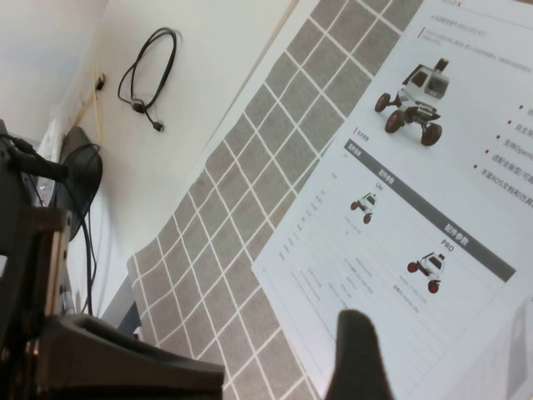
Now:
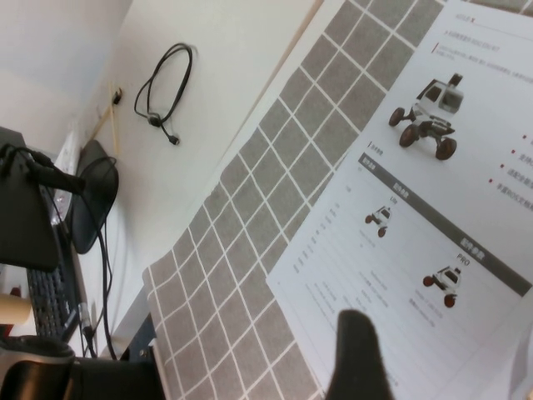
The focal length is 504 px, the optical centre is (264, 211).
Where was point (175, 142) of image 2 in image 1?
[159, 128]
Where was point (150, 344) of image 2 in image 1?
[135, 332]
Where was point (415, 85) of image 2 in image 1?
[401, 70]
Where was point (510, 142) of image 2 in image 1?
[494, 128]
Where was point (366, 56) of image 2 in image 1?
[352, 40]
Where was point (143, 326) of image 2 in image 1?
[128, 314]
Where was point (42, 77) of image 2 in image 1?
[24, 63]
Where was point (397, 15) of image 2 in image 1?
[383, 0]
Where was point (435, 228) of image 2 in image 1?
[419, 214]
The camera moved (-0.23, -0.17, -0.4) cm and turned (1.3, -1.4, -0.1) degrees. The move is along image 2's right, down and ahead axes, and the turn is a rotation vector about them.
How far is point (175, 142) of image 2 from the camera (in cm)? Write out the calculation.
In image 1: (159, 128)
Lens distortion: small
Without the rotation = (159, 128) rotated by (-1.3, 1.4, 0.1) degrees = (172, 140)
Disparity in x = 172 - 175 = -3 px, too small to triangulate
Depth by eye ≈ 68.6 cm
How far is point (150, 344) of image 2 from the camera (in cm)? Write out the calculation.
In image 1: (135, 332)
Lens distortion: small
Without the rotation = (135, 332) rotated by (-1.3, 1.4, 0.1) degrees = (147, 343)
Disparity in x = 147 - 150 = -3 px, too small to triangulate
Depth by eye ≈ 60.6 cm
